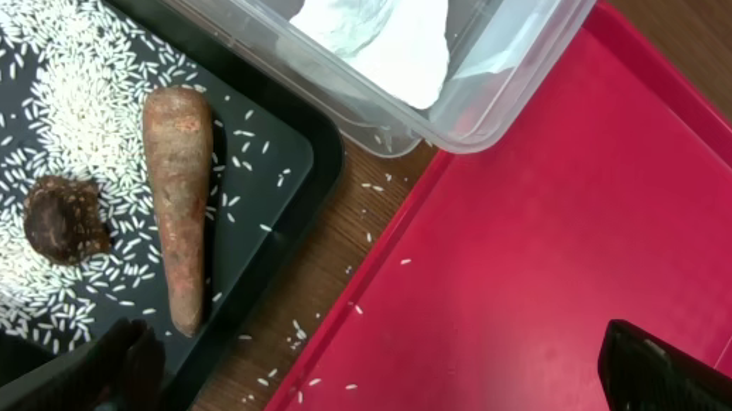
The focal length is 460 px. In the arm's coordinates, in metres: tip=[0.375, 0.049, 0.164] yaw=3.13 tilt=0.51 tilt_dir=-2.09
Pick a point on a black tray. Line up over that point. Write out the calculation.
Black tray: pixel (281, 168)
Where the gripper would land: (303, 242)
Gap right in the image ≈ -0.010 m
Gap up in the image ≈ 0.038 m
Image right, in the arm's axes = (cos(yaw), sin(yaw)) = (cos(3.13), sin(3.13)) = (-1.000, 0.012)
Image up, in the arm's axes = (-sin(yaw), cos(yaw)) = (-0.012, -1.000)
Move = gap right × image right + gap up × image up = -0.010 × (-1.000, 0.012) + 0.038 × (-0.012, -1.000) = (0.010, -0.038) m
New position = tip + move = (0.375, 0.049) + (0.010, -0.038) = (0.385, 0.011) m
Distance to move = √(0.010² + (-0.038)²) = 0.039 m
Lined up before moving (within 0.02 m)? 0.039 ≥ 0.02, so no
